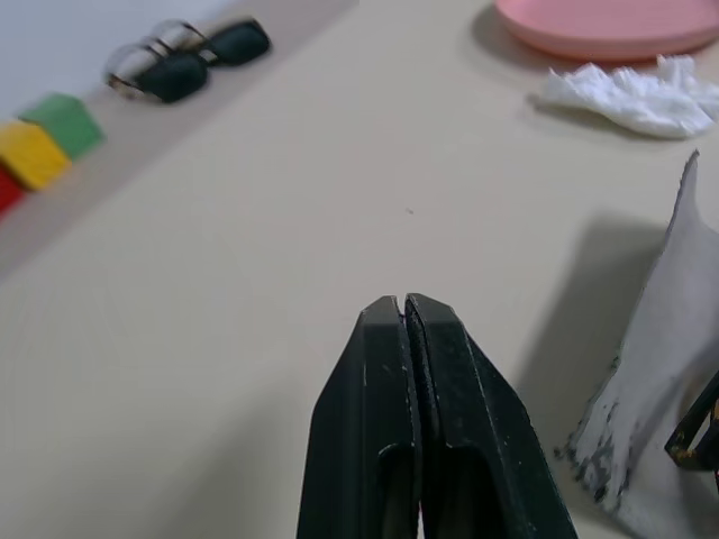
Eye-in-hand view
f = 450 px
Query: Camera distance of the surface at (411, 321)?
Result: That's 8.2 cm.
Query: How far does the camera sit from the surface at (657, 99)?
Result: Close to 25.1 cm.
Query: quick q: the surface at (400, 345) farther from cam than the surface at (548, 266)?
Result: Nope.
Query: Is the gap between the camera and the surface at (429, 446) smaller than 4 cm?
Result: Nope.
Query: What's the camera's distance to the surface at (333, 416)?
Result: Roughly 6.4 cm from the viewpoint.
Query: The surface at (548, 266) is how far from the surface at (400, 345)?
Result: Approximately 15.6 cm.
Query: Compute the depth of the surface at (643, 125) in camera coordinates.
Result: Somewhere near 25.3 cm.
Query: Tell me how far it is between the surface at (643, 125) and the surface at (429, 446).
Result: About 27.0 cm.
